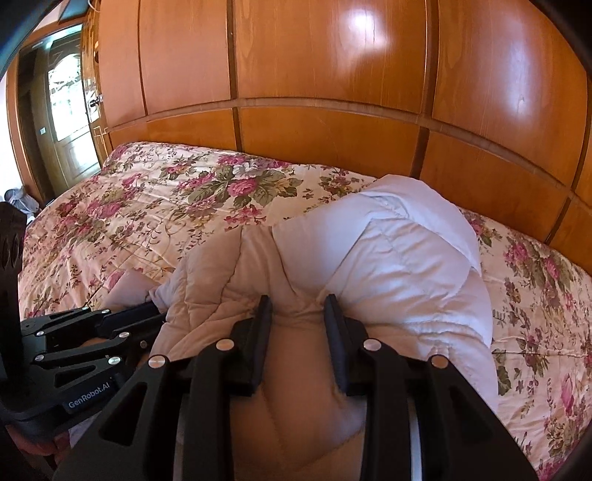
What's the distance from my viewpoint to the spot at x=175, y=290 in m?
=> 0.130
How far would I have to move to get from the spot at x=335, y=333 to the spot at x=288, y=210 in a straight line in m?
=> 0.246
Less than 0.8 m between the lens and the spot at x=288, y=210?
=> Yes.
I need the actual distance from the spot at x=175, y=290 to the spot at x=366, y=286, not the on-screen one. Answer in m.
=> 0.116
